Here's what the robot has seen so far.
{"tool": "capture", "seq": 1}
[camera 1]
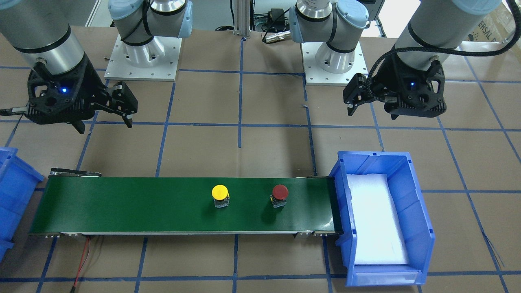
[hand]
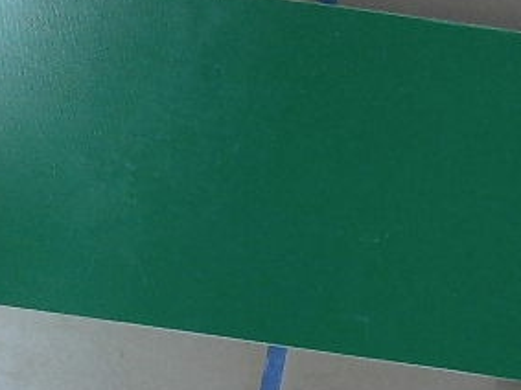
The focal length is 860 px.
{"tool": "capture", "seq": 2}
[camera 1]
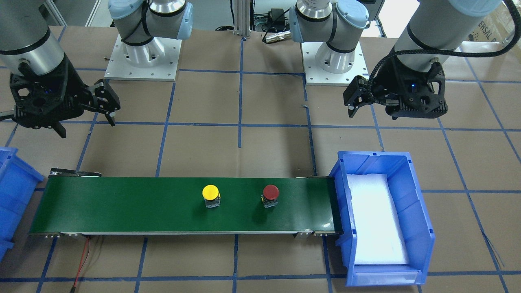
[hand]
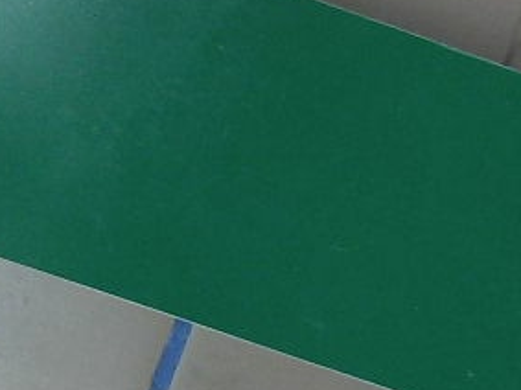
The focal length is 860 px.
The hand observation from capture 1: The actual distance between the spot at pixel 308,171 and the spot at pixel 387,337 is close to 80 mm.
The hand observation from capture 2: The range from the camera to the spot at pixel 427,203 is 370 mm.
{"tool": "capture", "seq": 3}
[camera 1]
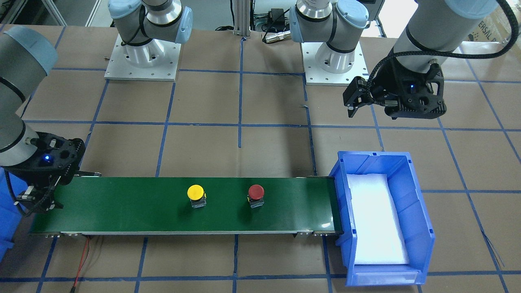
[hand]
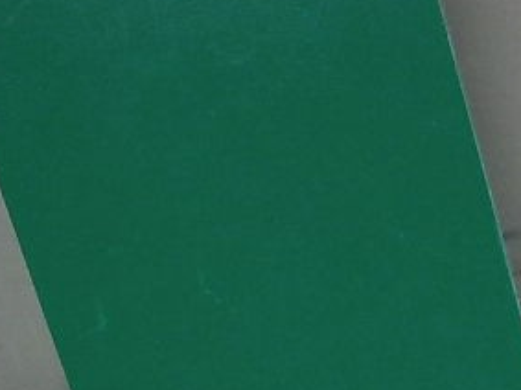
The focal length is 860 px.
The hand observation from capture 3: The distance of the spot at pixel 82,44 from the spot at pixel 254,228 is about 72 mm.
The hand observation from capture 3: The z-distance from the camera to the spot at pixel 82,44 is 251 mm.
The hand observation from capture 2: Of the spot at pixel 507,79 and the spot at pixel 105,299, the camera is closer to the spot at pixel 507,79.
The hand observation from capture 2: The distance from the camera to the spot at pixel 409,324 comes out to 370 mm.
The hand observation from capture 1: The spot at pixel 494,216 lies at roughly 368 mm from the camera.
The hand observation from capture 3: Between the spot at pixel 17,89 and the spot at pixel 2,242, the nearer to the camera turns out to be the spot at pixel 17,89.
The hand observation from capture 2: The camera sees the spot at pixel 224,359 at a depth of 444 mm.
